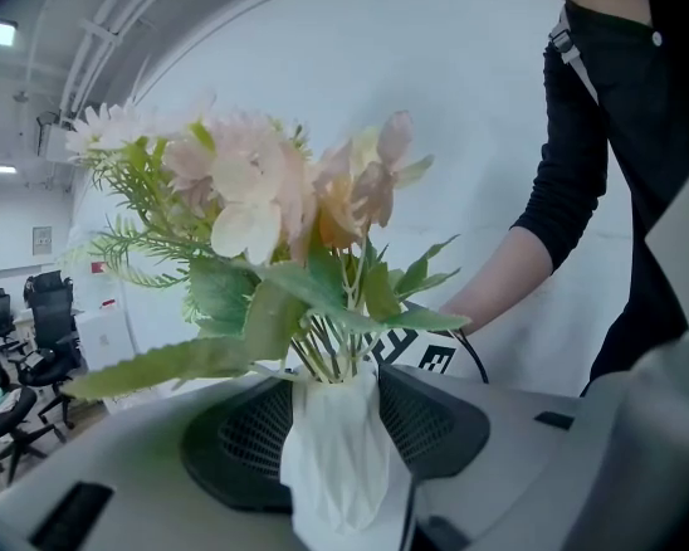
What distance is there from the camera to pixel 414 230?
1.118ft

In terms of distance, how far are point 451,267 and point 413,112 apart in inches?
12.83

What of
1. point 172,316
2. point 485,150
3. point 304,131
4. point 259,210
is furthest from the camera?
point 172,316

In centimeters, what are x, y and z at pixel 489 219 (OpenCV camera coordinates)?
(27.7, -10.7, 30.8)

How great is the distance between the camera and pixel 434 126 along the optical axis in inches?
12.16

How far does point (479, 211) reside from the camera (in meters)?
0.311

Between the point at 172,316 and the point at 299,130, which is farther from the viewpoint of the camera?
the point at 172,316

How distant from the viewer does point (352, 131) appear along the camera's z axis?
34.3cm

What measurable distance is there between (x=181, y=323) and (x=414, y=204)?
774mm

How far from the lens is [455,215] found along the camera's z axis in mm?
322

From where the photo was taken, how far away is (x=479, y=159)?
0.298 m

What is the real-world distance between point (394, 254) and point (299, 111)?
401 millimetres

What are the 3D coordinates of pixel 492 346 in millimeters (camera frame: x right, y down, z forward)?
(291, 137, 309)

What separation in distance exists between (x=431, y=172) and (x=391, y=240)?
0.155 meters

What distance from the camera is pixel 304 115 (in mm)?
359

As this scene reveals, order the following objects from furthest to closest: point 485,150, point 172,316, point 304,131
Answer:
point 172,316, point 304,131, point 485,150

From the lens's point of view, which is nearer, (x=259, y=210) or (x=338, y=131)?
(x=259, y=210)

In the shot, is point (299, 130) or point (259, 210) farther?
point (299, 130)

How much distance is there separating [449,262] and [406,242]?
0.089 meters

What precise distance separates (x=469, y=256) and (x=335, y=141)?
1.158ft

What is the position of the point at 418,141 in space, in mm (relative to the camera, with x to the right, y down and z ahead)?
(148, -264, 320)

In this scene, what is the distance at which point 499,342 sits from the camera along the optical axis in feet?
1.001

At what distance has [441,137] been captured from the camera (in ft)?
1.015
